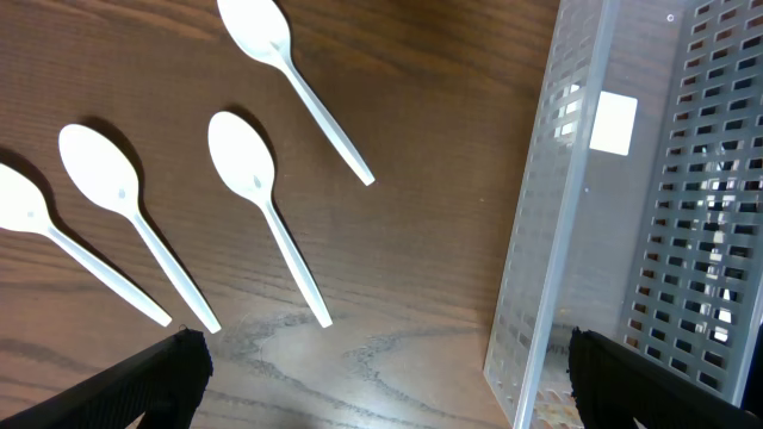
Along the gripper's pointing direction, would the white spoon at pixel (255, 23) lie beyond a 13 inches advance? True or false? false
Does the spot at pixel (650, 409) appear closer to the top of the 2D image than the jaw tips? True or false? false
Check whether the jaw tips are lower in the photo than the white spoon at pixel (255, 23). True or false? true
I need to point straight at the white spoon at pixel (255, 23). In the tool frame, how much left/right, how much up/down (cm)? 8.8 centimeters left, then 7.4 centimeters up
